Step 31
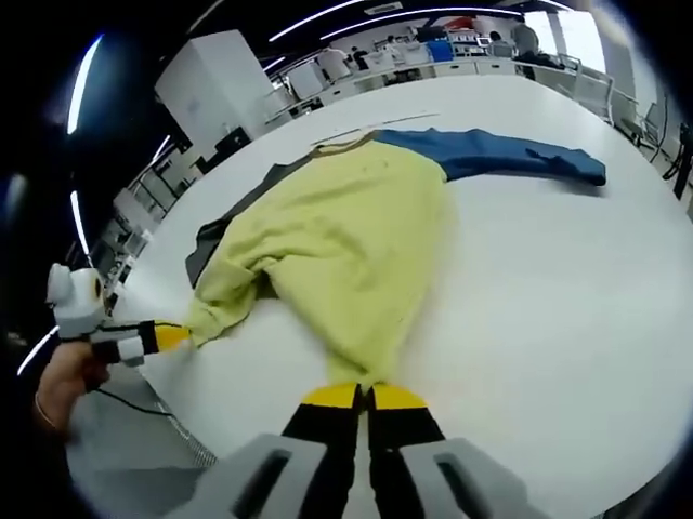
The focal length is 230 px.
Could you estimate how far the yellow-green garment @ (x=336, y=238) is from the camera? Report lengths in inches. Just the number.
7.4

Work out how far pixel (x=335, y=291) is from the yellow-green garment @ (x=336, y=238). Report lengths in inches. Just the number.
2.2

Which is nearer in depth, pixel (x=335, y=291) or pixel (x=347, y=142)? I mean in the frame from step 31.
pixel (x=335, y=291)

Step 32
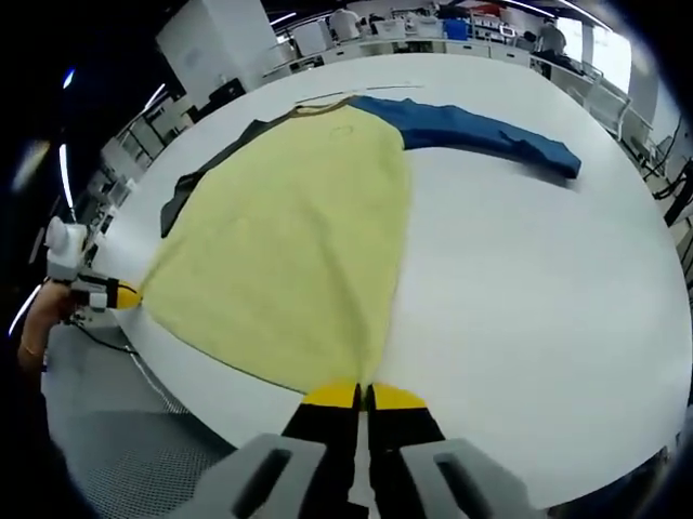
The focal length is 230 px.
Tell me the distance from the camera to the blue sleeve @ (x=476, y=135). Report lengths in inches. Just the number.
7.4

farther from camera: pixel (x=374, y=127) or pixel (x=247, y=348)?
pixel (x=374, y=127)

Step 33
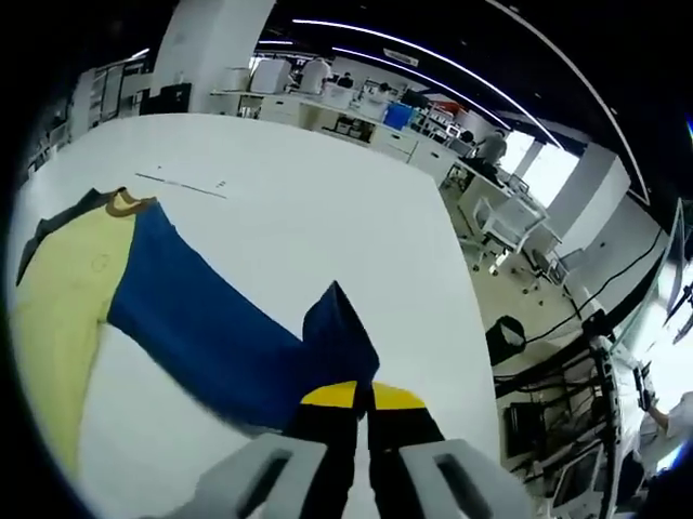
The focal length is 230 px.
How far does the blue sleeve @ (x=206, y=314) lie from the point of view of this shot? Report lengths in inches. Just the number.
7.1

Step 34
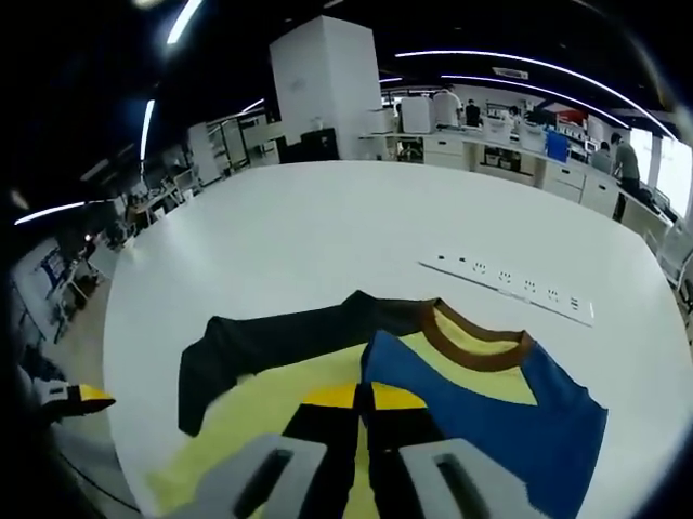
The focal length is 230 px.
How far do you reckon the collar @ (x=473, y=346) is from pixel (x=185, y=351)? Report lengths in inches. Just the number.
14.5

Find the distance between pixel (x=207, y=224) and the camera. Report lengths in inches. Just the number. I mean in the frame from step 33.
10.2

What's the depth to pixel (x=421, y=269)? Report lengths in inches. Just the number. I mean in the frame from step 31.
6.1

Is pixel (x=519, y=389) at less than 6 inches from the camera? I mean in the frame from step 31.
Yes.

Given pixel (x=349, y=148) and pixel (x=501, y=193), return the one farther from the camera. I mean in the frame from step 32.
pixel (x=349, y=148)

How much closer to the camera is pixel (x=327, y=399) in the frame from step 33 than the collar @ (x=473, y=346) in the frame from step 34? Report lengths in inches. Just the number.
4.9

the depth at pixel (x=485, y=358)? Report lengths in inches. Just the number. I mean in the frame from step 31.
4.4

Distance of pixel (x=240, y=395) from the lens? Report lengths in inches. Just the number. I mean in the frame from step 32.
5.2

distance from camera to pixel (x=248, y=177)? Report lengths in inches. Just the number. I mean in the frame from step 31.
20.5

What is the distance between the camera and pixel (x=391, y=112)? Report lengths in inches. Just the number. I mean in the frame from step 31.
16.7

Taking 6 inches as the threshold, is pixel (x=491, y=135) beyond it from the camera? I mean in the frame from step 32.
Yes.

